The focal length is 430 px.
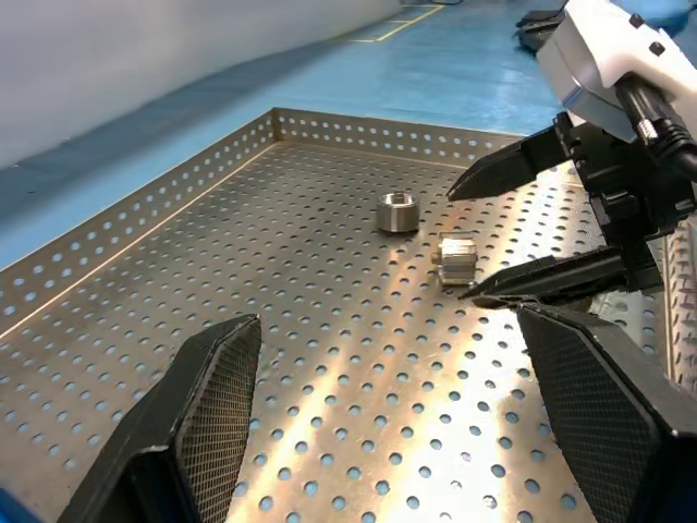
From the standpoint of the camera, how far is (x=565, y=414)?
0.273 ft

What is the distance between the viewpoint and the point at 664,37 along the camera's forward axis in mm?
157

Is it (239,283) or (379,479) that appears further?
(239,283)

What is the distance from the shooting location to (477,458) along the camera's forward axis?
19.8cm

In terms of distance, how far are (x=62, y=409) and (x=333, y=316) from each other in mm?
163

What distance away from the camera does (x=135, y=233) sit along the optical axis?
36.7cm

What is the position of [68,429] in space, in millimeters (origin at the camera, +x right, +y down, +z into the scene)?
(-151, 88, 229)

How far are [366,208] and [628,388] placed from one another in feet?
1.038

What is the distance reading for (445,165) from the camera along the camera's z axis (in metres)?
0.427

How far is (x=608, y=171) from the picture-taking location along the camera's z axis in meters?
0.190

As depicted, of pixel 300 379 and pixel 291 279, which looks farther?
pixel 291 279

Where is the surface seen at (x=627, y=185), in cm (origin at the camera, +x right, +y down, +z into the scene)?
(12.4, -3.6, 18.8)

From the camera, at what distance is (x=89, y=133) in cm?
55.6

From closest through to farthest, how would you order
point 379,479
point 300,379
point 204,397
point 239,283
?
point 204,397 → point 379,479 → point 300,379 → point 239,283

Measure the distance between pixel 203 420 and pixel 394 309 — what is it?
0.706ft

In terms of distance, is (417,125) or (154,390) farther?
(417,125)

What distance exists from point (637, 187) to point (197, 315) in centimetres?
26.0

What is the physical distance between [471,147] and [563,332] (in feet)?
1.172

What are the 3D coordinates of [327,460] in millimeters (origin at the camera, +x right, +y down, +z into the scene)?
(-10, 93, 205)

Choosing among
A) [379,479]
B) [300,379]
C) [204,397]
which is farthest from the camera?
[300,379]

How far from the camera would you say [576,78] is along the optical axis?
0.154 metres

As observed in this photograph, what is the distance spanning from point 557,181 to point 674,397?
0.366m

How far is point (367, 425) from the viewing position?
8.47 inches
